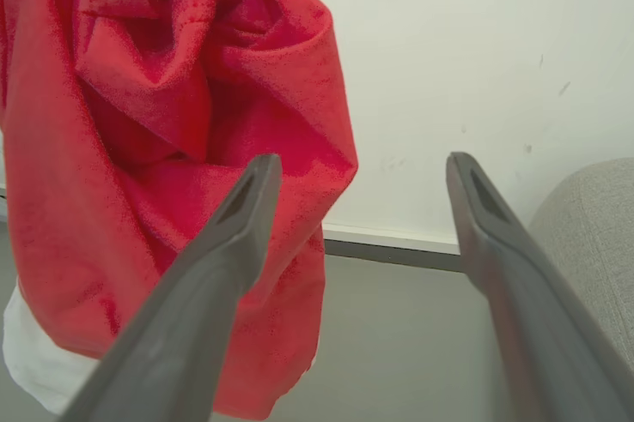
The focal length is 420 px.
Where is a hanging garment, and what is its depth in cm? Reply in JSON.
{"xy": [155, 96], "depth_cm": 12.7}
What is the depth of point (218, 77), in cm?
14.7
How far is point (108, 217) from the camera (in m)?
0.134
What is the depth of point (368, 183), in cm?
66.2
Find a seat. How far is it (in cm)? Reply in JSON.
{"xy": [626, 304], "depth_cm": 28.2}
